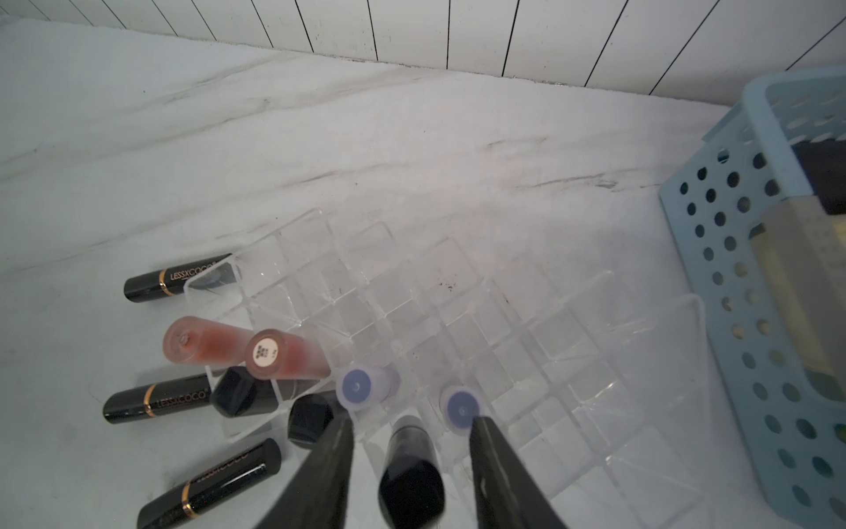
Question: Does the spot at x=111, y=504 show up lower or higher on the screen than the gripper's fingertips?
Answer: lower

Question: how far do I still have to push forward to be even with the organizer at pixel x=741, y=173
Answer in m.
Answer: 0.093

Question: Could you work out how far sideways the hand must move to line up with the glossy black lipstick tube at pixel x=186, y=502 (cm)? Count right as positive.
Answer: -13.1

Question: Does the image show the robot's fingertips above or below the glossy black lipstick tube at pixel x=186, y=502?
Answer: above

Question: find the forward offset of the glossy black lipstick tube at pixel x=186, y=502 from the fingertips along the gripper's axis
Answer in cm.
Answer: 3.3

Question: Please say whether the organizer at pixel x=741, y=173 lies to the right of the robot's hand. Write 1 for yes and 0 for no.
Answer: 1

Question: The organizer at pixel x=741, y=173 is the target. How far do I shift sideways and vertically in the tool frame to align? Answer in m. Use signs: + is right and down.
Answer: 0.168, -0.059

